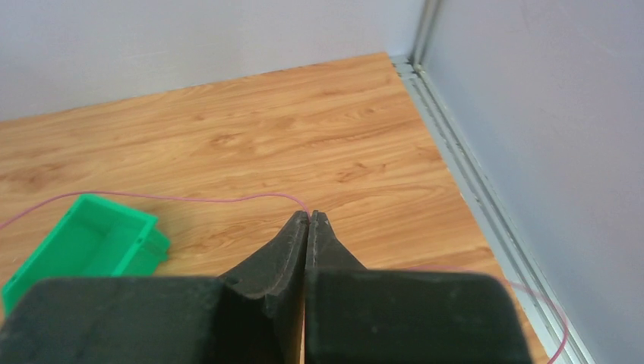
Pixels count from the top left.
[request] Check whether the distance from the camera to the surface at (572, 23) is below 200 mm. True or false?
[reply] false
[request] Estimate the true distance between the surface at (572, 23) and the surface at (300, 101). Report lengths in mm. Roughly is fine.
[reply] about 414 mm
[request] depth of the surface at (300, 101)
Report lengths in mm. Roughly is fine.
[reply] about 622 mm
